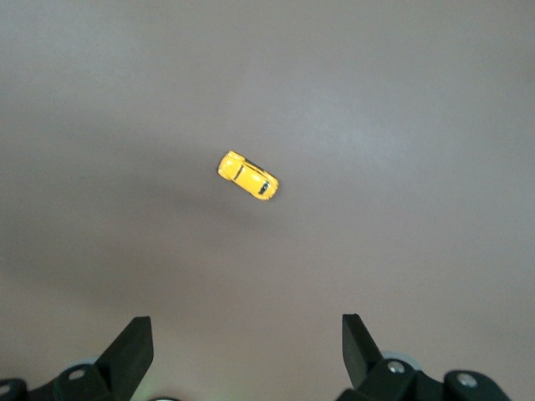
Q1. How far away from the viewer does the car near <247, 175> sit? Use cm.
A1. About 53.2 cm

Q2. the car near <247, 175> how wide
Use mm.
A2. About 42 mm

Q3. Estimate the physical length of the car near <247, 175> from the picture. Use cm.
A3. About 10.5 cm

